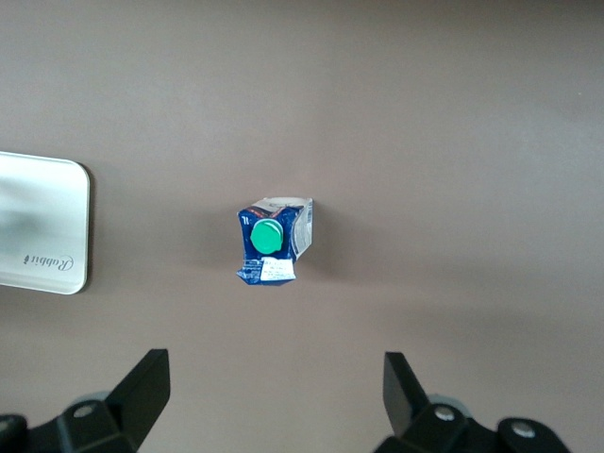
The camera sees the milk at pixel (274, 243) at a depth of 0.367 m.
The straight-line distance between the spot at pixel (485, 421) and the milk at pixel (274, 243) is 0.481 m.
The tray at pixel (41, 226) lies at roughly 0.593 m from the camera.
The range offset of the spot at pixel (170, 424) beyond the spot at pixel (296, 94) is 0.097 m.
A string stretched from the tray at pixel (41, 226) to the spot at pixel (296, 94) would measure 0.465 m.
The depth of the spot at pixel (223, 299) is 0.587 m.
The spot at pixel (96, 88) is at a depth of 0.557 m.
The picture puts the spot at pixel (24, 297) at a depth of 0.620 m.
